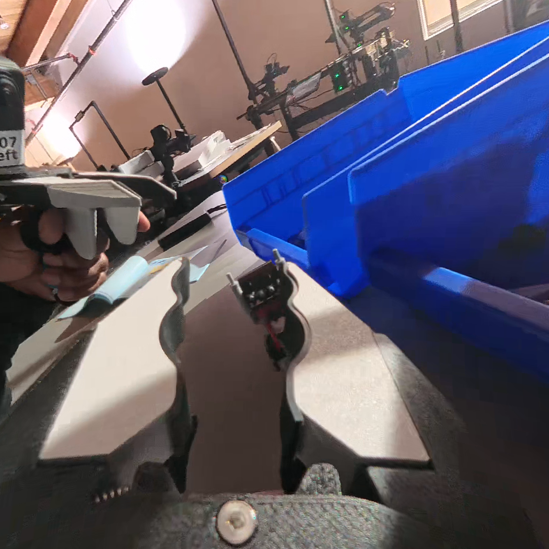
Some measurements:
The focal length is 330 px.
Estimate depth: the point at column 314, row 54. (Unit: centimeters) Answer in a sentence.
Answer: The point at column 314, row 54 is at a depth of 359.0 cm.
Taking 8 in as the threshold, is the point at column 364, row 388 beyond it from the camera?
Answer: no
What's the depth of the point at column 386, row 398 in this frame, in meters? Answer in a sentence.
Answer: The distance between the lens and the point at column 386, row 398 is 0.078 m.
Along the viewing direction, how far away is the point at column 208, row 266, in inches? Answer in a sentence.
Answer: The z-distance from the camera to the point at column 208, row 266 is 19.7 in.
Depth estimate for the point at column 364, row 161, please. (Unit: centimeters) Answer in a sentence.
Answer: The depth of the point at column 364, row 161 is 23.9 cm.
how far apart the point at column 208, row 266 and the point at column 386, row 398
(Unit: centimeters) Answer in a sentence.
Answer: The estimated distance from the point at column 386, row 398 to the point at column 208, row 266 is 44.4 cm.
